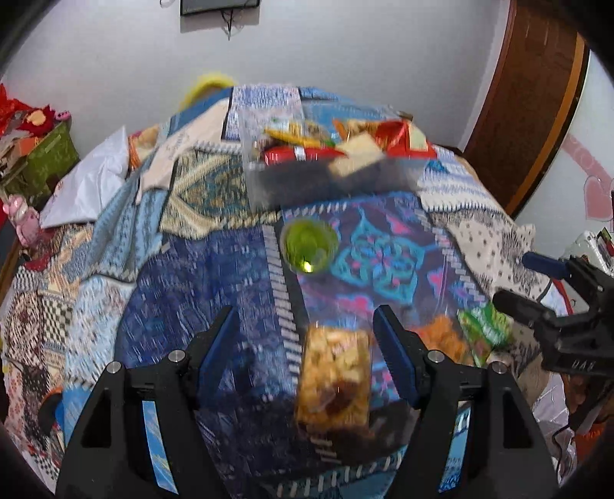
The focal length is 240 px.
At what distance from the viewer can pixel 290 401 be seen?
144 millimetres

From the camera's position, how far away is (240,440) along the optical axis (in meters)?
0.120

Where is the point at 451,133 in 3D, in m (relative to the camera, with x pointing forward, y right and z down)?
(1.692, 1.330, -1.052)

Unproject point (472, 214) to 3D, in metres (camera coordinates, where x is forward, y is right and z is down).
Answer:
(0.301, 0.258, -0.052)

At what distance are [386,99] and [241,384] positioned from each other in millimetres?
1752

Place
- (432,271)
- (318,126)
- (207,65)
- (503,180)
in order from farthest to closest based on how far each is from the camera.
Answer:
(503,180), (207,65), (318,126), (432,271)

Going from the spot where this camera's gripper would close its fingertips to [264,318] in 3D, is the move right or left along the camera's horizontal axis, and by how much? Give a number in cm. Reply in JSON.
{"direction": "left", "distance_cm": 3.6}

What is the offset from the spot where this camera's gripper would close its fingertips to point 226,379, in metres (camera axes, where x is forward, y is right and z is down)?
(0.025, -0.063, 0.067)

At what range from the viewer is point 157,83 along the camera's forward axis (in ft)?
2.831

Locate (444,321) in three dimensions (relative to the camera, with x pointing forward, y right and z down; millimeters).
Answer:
(176, 122, 65)

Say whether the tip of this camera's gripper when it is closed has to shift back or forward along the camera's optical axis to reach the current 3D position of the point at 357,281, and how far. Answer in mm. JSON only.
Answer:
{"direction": "forward", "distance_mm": 91}

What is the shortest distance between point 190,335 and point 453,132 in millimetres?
2391

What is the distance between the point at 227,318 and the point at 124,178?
77.0 cm

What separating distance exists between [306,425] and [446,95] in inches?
84.09

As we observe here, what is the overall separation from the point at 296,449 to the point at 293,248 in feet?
0.571

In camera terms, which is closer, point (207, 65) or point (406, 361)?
point (406, 361)

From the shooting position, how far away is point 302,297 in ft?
0.686

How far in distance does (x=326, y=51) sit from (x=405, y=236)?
133.9 cm

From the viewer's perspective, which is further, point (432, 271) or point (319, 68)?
point (319, 68)

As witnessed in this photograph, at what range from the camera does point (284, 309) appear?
198 millimetres

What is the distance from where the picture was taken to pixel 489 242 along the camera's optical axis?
0.775ft

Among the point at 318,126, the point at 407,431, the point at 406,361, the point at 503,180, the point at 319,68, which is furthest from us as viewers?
the point at 503,180

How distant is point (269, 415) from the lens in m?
0.137

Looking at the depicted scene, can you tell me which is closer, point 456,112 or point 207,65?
point 207,65

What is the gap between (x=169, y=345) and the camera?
0.175m

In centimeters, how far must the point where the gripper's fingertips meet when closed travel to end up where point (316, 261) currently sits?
8.7

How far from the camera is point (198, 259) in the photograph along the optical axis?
245 millimetres
